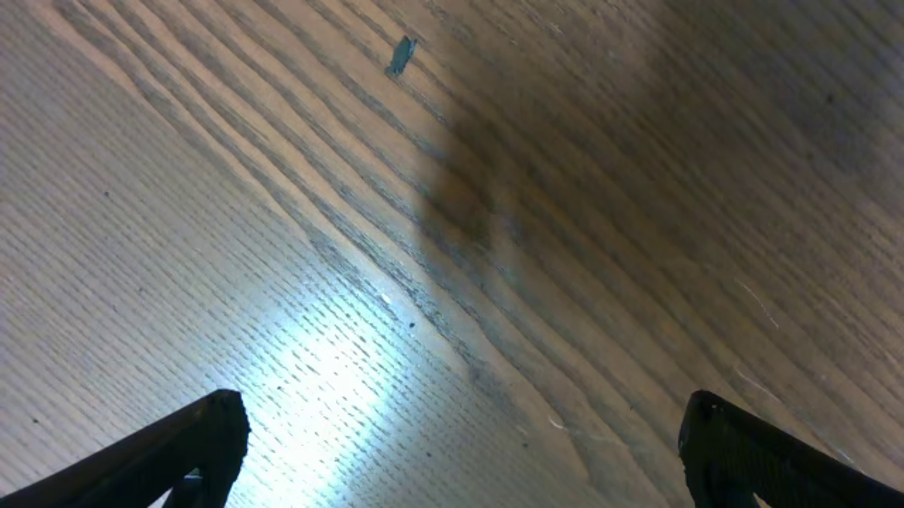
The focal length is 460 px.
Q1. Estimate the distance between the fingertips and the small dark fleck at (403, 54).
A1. About 5.0 inches from the small dark fleck at (403, 54).

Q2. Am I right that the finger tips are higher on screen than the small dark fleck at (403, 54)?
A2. No.

